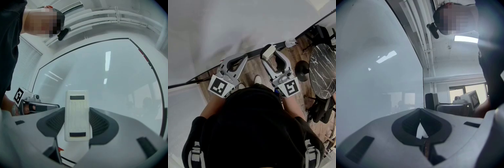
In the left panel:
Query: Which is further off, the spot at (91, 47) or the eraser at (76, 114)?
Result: spot at (91, 47)
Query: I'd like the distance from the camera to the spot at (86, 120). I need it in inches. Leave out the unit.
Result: 4.0
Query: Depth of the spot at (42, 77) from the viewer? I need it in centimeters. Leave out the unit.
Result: 45.3
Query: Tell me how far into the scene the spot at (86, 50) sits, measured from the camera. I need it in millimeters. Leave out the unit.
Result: 361
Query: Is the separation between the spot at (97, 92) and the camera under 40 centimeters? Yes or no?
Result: yes
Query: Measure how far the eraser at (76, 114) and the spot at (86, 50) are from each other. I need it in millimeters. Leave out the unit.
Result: 432
